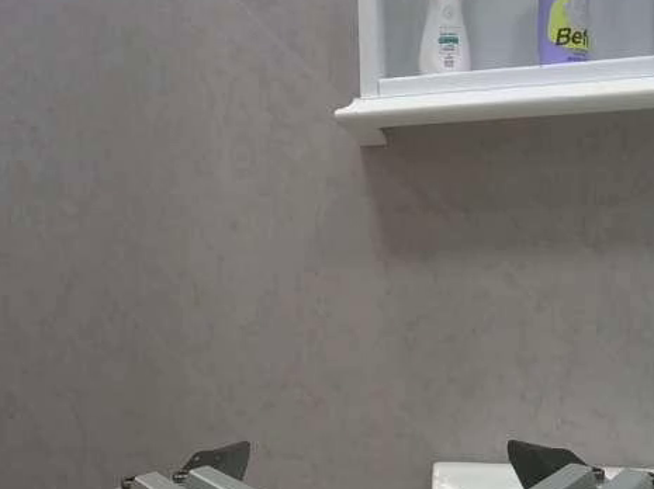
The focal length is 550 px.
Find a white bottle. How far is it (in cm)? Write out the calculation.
Location: (443, 42)
Edges: (425, 27), (464, 27)
Apparent size = 464 - 425 = 39 px
Real size ≈ 3.7 cm
Distance from the camera = focal length × real size / apparent size = 550 × 3.7 / 39 = 52.2 cm
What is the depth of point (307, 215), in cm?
63.6
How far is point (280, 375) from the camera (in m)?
0.67
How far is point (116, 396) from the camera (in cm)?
71.6
